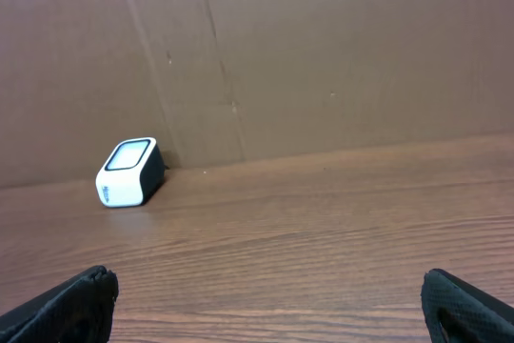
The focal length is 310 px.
please estimate depth for the scanner
Give it in millimetres. Just the number.
541

Could you tell me the width of the scanner? Give it in millimetres. Just the number.
130

